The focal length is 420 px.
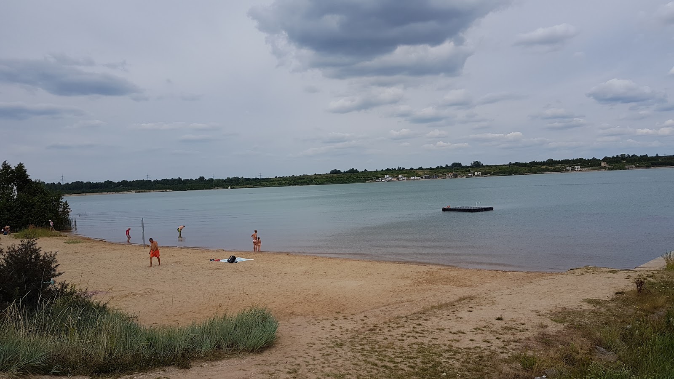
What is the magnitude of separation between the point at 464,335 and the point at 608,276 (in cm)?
792

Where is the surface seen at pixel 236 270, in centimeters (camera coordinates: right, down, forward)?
(-429, 347, 1808)

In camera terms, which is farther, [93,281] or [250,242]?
[250,242]

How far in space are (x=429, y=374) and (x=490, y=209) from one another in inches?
1848

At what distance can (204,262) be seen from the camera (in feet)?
66.8

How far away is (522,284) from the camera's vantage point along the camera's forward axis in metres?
14.1

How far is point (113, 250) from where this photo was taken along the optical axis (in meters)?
25.0

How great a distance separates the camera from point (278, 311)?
11398 millimetres

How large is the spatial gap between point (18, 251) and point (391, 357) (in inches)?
296

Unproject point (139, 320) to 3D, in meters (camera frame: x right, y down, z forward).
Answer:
(-4.78, 3.18, 10.24)

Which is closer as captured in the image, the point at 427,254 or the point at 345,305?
the point at 345,305

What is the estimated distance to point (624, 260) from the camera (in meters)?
19.8

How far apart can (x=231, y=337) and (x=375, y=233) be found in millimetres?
26835

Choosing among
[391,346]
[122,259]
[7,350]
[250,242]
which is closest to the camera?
[7,350]

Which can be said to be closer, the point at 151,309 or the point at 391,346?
the point at 391,346

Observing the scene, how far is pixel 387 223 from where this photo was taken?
134ft

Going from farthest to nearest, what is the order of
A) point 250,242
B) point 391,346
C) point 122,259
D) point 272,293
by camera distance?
point 250,242 → point 122,259 → point 272,293 → point 391,346

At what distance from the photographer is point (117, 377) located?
5.96 meters

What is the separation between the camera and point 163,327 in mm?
8195

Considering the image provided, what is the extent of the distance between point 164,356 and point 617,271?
1444 cm

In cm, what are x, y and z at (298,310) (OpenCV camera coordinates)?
(-104, 329, 1144)

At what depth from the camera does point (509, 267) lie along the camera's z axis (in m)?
19.2

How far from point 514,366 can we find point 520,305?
14.3ft
